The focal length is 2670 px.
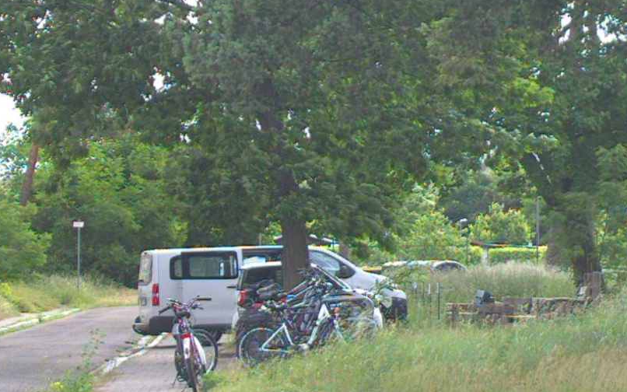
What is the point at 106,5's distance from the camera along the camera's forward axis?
43.1 metres

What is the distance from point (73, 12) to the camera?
41.9m

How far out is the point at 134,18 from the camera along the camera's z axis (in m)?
43.4

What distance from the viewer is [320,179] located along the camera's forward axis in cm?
4254

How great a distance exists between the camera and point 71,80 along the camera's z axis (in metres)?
40.0

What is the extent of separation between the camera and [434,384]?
25271 mm

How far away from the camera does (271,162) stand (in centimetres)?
4114

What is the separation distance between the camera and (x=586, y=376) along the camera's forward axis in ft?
86.5
